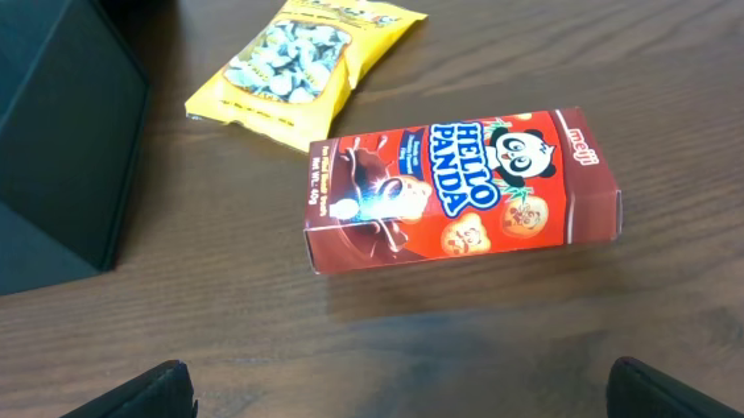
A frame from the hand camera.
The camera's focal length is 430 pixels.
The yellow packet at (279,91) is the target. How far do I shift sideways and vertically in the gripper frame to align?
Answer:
Shift 7.6 centimetres left and 4.1 centimetres up.
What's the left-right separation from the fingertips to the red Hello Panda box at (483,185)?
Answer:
Just about 4.0 centimetres right.
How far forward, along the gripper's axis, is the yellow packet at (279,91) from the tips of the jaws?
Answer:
Approximately 22.1 centimetres.
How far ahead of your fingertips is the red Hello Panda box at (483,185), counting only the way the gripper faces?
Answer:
About 11.3 centimetres along the axis.
